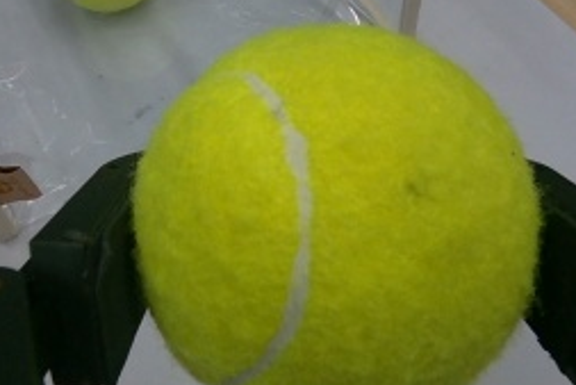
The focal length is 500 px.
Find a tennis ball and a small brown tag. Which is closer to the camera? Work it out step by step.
Tennis ball: pixel (335, 197), depth ≈ 6.2 cm
Small brown tag: pixel (7, 181), depth ≈ 20.2 cm
Comparison: 6.2 < 20.2
Answer: tennis ball
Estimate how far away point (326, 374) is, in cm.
6.3
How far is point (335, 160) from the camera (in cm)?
6.3
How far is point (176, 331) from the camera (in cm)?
7.1
